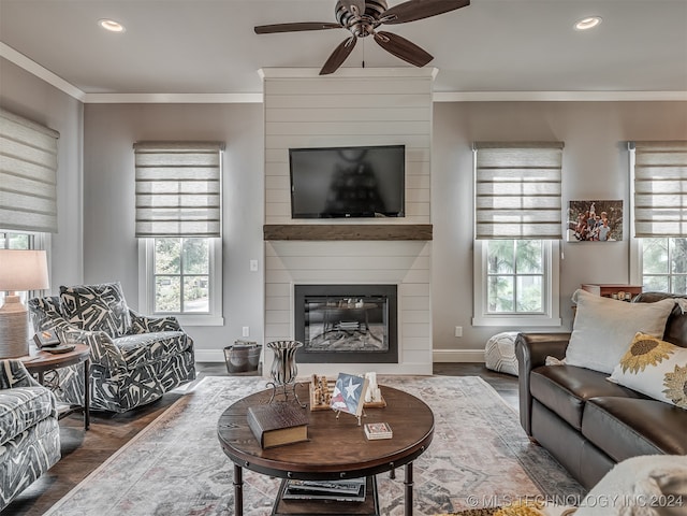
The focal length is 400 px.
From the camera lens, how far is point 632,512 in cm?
53

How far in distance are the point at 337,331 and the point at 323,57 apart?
8.46ft

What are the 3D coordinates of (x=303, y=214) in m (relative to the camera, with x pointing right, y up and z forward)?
(-0.39, 0.42, 3.88)

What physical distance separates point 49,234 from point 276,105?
257 cm

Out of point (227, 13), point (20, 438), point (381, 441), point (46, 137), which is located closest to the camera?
point (381, 441)

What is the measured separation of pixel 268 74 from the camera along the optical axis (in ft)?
12.8

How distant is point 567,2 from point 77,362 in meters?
4.09

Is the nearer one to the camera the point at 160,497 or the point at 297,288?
the point at 160,497

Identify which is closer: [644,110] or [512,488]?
[512,488]

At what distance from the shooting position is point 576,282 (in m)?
4.45

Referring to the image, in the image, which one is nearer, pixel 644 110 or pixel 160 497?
pixel 160 497

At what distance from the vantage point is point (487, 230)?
14.3ft

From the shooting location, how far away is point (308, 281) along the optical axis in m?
3.96

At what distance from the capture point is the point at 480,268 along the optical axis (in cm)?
446

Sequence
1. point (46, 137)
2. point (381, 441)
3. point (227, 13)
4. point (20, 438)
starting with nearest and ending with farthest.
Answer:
point (381, 441)
point (20, 438)
point (227, 13)
point (46, 137)

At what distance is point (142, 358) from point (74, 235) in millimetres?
2170

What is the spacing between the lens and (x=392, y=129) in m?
3.93

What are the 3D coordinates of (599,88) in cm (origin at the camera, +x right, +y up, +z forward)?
(276, 182, 432)

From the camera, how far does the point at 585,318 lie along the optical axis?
2.41 m

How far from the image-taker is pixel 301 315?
3951 mm

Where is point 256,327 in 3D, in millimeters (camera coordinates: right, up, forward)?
(-986, -780, 4516)

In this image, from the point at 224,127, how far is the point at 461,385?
3659mm

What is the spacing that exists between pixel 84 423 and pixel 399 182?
3.19 m
